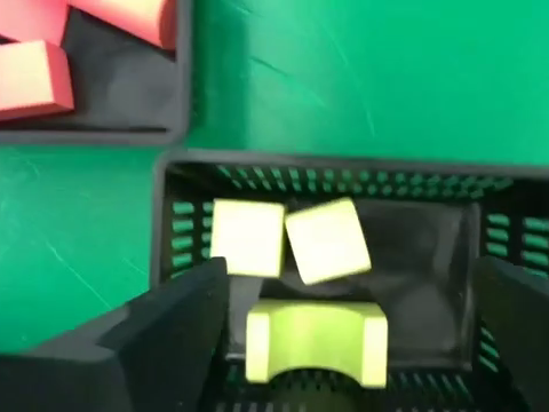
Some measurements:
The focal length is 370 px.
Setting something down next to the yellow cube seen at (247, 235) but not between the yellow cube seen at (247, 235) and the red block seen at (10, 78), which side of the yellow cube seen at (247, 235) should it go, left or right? right
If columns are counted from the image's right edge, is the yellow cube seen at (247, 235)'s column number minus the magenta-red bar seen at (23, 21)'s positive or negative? negative
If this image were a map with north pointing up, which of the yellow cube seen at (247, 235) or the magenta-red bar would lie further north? the magenta-red bar
